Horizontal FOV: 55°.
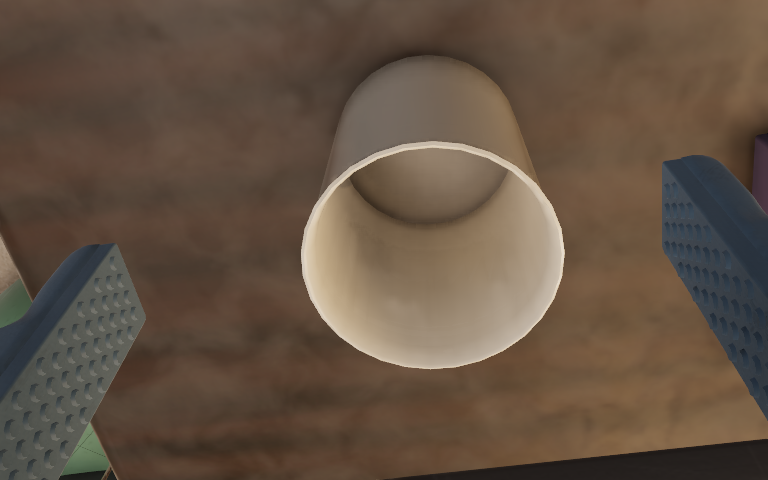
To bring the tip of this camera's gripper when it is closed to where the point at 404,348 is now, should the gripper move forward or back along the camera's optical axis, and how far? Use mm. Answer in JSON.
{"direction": "forward", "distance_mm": 168}

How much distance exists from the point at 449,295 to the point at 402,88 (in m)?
0.10

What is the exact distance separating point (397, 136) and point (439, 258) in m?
0.12

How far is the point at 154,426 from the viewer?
51.2 cm

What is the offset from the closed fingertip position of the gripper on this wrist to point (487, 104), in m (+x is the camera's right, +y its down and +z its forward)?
(0.046, -0.062, 0.180)

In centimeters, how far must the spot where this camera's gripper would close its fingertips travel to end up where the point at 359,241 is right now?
22.4

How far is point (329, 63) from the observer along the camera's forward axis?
0.39 meters

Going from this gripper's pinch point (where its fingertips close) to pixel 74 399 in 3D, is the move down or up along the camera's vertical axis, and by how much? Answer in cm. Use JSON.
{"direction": "down", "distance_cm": 2.7}

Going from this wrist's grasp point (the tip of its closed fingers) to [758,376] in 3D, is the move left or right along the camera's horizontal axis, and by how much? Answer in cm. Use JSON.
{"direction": "right", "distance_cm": 5.4}

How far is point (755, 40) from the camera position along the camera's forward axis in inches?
14.66

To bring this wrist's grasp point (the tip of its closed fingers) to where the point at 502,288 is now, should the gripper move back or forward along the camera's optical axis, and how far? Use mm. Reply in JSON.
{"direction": "forward", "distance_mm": 184}

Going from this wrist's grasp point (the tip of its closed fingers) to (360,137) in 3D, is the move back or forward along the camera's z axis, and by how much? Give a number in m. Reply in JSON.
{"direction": "forward", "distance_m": 0.151}

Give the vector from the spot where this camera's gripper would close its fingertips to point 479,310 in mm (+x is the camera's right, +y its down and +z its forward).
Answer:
(43, 31, 183)

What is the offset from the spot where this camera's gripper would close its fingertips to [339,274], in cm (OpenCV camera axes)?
(-2.1, 1.5, 18.1)

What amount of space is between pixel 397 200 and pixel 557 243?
0.15m

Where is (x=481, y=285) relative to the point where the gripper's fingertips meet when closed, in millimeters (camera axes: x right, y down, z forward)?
(46, 21, 199)

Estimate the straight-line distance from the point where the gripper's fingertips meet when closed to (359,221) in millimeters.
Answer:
241

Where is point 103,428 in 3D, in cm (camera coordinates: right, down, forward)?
(-19.7, 13.2, 51.6)

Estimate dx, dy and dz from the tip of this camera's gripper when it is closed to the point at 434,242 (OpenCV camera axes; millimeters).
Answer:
(27, 0, 253)

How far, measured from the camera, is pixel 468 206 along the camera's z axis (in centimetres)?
41.9
